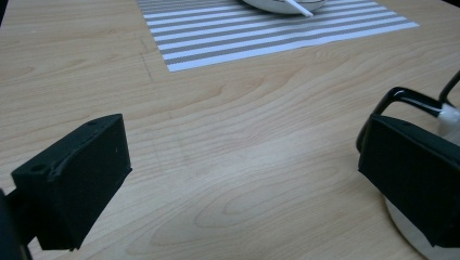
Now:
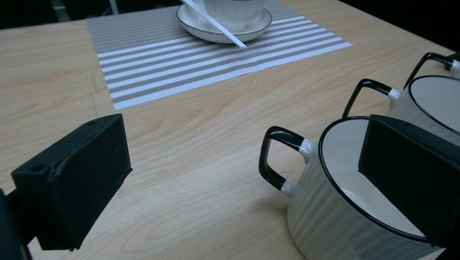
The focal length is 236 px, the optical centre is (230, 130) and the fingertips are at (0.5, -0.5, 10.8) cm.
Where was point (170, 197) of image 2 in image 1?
[244, 169]
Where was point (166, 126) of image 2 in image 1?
[228, 92]
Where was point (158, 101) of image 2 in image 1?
[216, 66]
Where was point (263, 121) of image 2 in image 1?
[335, 96]
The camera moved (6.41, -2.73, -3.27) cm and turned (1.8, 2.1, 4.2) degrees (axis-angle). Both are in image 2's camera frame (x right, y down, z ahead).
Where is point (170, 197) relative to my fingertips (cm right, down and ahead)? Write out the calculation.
Same point in image 1: (244, 169)
Lens distortion: small
Without the rotation = (244, 169) rotated by (-1.8, -2.1, -4.2) degrees = (238, 176)
Disparity in x = 238 - 170 = 68 px
Pixels from centre = 238 - 230 = 8 px
Depth = (focal length * move right - pixels from centre * move ahead) / disparity = (236 * 6.41 - 8 * (-3.27)) / 68 = (1512.76 - (-26.16)) / 68 = 1538.92 / 68 = 22.6 cm
Right of the camera = (x - centre x) * depth / focal length = (170 - 230) * 22.6 / 236 = -5.7 cm
Down from the camera = (y - centre y) * depth / focal length = (197 - 130) * 22.6 / 236 = 6.4 cm
Offset = (right, down, depth) - fingertips = (-5.7, 6.4, 22.6) - (0.5, -0.5, 10.8) = (-6.2, 6.9, 11.8) cm
Would closing now pinch that exact spot? no
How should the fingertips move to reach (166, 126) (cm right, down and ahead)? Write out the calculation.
Same point in image 1: (228, 92)
Lens distortion: small
Without the rotation = (228, 92) rotated by (-1.8, -2.1, -4.2) degrees = (217, 100)
Disparity in x = 217 - 166 = 51 px
Pixels from centre = 217 - 230 = -13 px
Depth = (focal length * move right - pixels from centre * move ahead) / disparity = (236 * 6.41 - (-13) * (-3.27)) / 51 = (1512.76 - 42.51) / 51 = 1470.25 / 51 = 28.8 cm
Right of the camera = (x - centre x) * depth / focal length = (166 - 230) * 28.8 / 236 = -7.8 cm
Down from the camera = (y - centre y) * depth / focal length = (126 - 130) * 28.8 / 236 = -0.5 cm
Offset = (right, down, depth) - fingertips = (-7.8, -0.5, 28.8) - (0.5, -0.5, 10.8) = (-8.3, 0.0, 18.0) cm
Would closing now pinch that exact spot? no
